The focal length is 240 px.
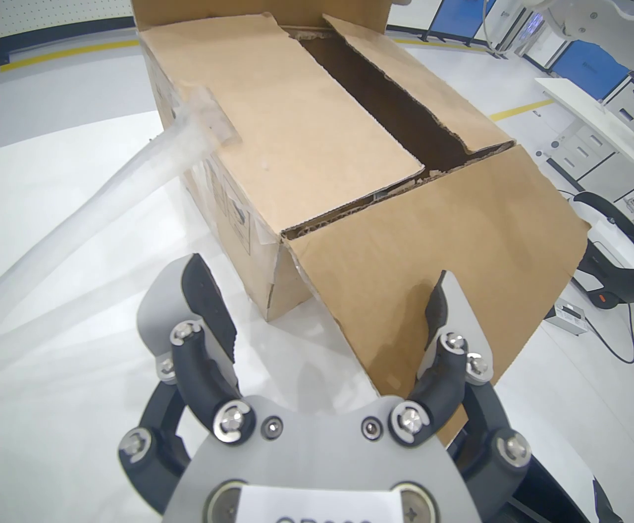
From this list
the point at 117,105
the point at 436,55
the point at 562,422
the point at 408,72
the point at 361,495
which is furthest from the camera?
the point at 436,55

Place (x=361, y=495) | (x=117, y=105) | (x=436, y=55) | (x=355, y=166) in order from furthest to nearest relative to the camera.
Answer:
(x=436, y=55)
(x=117, y=105)
(x=355, y=166)
(x=361, y=495)

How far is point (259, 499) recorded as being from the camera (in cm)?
4.6

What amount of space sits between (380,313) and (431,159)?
0.29 m

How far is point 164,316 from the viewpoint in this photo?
0.268 ft

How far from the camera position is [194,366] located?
2.80 inches

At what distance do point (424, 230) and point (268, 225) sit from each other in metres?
0.09

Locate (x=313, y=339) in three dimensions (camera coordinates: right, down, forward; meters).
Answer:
(-0.009, 0.085, 0.258)

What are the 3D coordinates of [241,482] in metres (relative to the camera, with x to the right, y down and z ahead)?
(-0.018, 0.050, 0.051)

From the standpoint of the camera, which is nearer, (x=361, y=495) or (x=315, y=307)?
(x=361, y=495)

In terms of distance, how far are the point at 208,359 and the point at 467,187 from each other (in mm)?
193

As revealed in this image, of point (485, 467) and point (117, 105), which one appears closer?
point (485, 467)

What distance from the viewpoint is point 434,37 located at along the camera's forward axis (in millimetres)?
3162

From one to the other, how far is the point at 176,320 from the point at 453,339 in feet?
0.33

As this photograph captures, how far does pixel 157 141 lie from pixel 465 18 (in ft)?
16.34

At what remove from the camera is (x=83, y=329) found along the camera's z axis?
0.21 metres

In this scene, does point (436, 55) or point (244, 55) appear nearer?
point (244, 55)

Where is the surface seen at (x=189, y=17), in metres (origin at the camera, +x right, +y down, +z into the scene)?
(-0.116, -0.213, 0.188)

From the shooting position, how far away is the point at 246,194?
0.13 m

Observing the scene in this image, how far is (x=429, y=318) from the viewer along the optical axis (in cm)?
11.2

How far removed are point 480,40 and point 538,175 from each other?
547.2 cm

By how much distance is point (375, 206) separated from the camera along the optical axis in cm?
13.8

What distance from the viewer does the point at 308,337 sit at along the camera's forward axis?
25.8 cm
